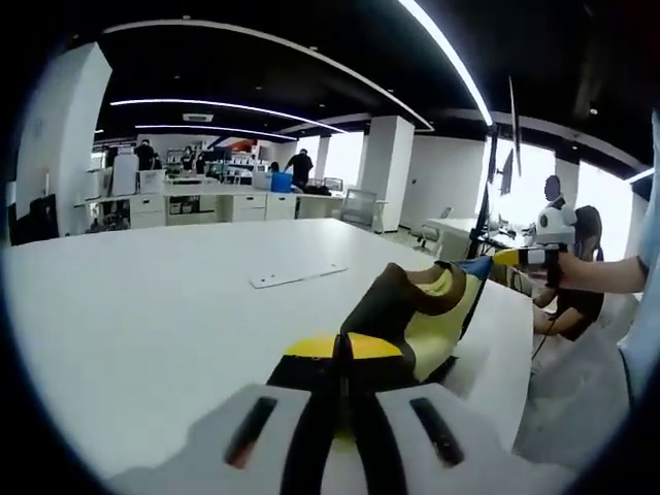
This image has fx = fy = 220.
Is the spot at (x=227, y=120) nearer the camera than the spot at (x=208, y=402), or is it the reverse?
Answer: Of the two, the spot at (x=227, y=120) and the spot at (x=208, y=402), the one nearest the camera is the spot at (x=208, y=402).
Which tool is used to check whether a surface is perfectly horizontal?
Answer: A spirit level
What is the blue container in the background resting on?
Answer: The blue container is resting on a counter or desk at the back of the room.
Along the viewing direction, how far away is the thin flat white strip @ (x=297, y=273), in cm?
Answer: The thin flat white strip @ (x=297, y=273) has a depth from the camera of 57.1 cm.
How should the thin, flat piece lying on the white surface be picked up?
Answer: It should be gripped gently by one edge, with the jaws kept from pressing hard against the surface beneath it.
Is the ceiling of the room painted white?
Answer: No, it is dark.
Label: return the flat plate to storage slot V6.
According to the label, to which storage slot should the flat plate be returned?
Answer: Slot V6
